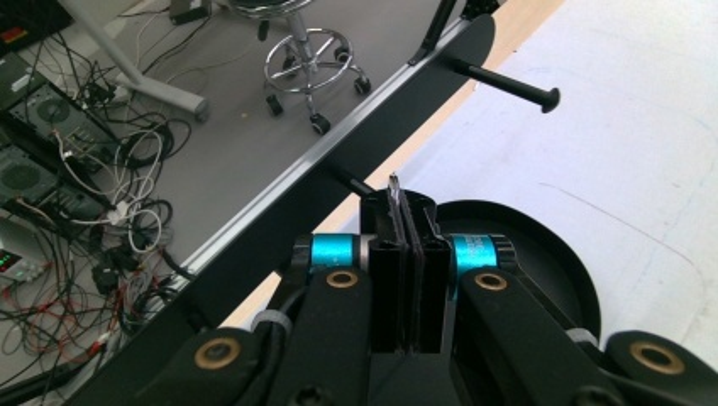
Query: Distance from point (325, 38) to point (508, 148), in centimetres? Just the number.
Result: 124.4
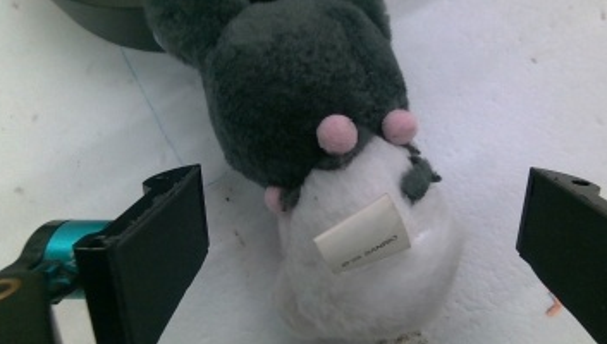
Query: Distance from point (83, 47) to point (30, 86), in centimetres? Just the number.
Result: 2.7
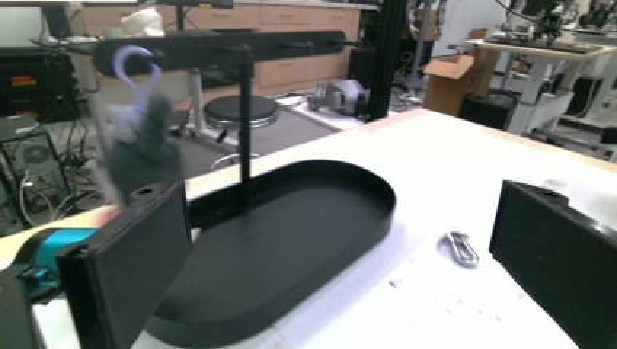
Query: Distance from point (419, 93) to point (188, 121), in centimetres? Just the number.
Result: 239.1
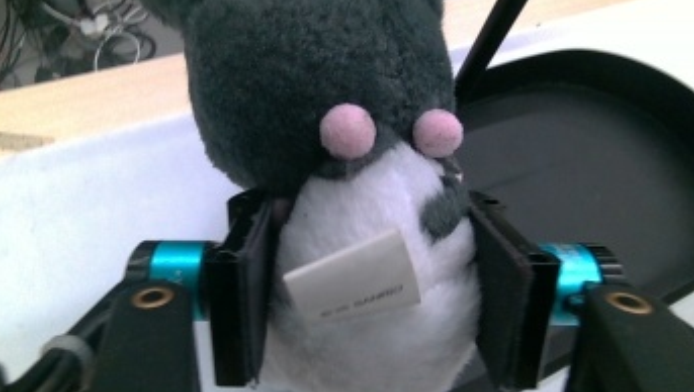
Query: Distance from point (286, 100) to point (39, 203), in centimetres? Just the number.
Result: 21.2
